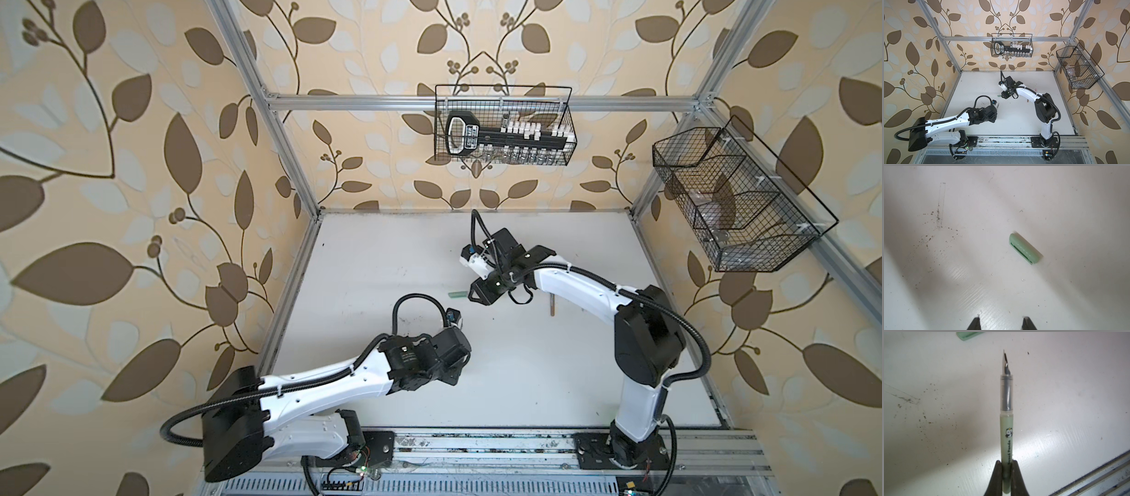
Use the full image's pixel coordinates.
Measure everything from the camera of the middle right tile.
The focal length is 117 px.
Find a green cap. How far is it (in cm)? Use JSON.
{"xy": [1026, 248], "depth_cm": 18.5}
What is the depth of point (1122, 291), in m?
0.162
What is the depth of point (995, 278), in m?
0.201
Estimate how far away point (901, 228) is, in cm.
25.1
